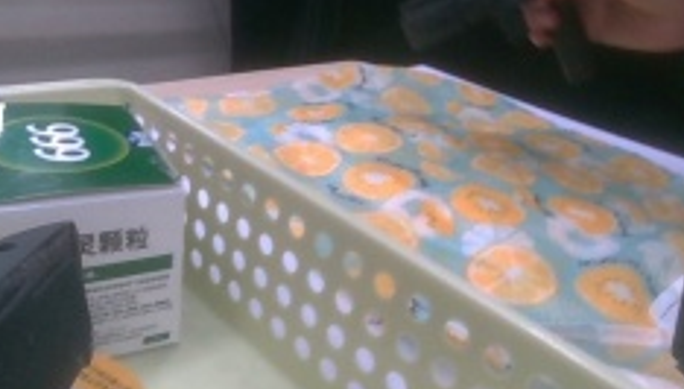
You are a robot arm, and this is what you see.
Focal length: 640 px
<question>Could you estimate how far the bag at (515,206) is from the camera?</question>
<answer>44.6 cm</answer>
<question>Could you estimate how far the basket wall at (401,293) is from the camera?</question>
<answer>20.9 cm</answer>
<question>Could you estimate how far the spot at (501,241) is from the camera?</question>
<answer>39.8 cm</answer>
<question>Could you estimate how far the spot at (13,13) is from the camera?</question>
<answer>144.2 cm</answer>
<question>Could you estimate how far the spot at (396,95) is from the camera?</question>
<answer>61.4 cm</answer>
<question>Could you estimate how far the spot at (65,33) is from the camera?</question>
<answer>155.0 cm</answer>
